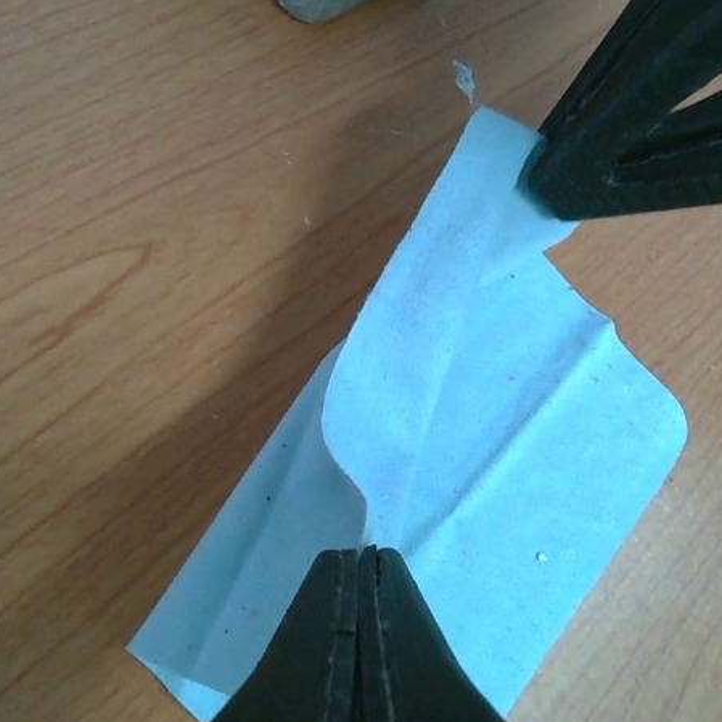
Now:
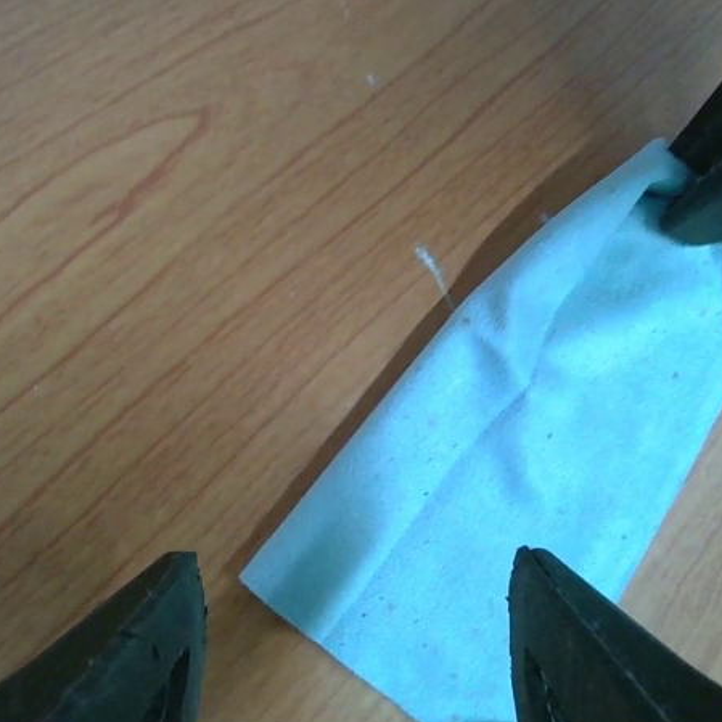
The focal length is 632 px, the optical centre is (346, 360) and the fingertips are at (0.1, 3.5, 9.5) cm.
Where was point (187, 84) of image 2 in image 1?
[134, 221]
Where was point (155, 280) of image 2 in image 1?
[85, 398]
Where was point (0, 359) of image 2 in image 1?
out of view
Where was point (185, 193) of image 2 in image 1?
[122, 319]
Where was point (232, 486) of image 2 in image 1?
[138, 600]
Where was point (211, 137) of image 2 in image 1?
[152, 269]
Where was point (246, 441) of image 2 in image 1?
[158, 555]
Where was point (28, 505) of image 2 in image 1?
out of view
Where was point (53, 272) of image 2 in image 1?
out of view
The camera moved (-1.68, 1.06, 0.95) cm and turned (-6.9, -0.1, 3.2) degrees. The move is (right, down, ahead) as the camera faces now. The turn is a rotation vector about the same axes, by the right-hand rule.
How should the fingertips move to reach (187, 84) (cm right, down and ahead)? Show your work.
Match in image 1: (134, 221)
Lens distortion: small
Without the rotation = (134, 221) rotated by (6.9, 0.1, -3.2) degrees = (118, 151)
Disparity in x = 118 − 187 = -69 px
Pixels from centre = 118 − 346 = -228 px
Depth = (focal length × move right − pixels from centre × move ahead) / disparity = (632 × (-1.68) − (-228) × 0.95) / (-69) = (-1061.76 − (-216.6)) / (-69) = -845.16 / (-69) = 12.2 cm
Right of the camera = (x − centre x) × depth / focal length = (187 − 346) × 12.2 / 632 = -3.1 cm
Down from the camera = (y − centre y) × depth / focal length = (84 − 360) × 12.2 / 632 = -5.3 cm
Offset = (right, down, depth) − fingertips = (-3.1, -5.3, 12.2) − (0.1, 3.5, 9.5) = (-3.2, -8.8, 2.7) cm
Would closing now pinch that exact spot? no
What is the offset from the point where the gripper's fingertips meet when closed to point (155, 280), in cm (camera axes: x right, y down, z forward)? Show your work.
Match in image 1: (85, 398)
Lens distortion: small
Without the rotation = (85, 398) rotated by (6.9, 0.1, -3.2) degrees = (87, 336)
Disparity in x = 87 − 155 = -68 px
Pixels from centre = 87 − 346 = -259 px
Depth = (focal length × move right − pixels from centre × move ahead) / disparity = (632 × (-1.68) − (-259) × 0.95) / (-68) = (-1061.76 − (-246.05)) / (-68) = -815.71 / (-68) = 12.0 cm
Right of the camera = (x − centre x) × depth / focal length = (155 − 346) × 12.0 / 632 = -3.6 cm
Down from the camera = (y − centre y) × depth / focal length = (280 − 360) × 12.0 / 632 = -1.5 cm
Offset = (right, down, depth) − fingertips = (-3.6, -1.5, 12.0) − (0.1, 3.5, 9.5) = (-3.7, -5.0, 2.5) cm
Would closing now pinch that exact spot? no
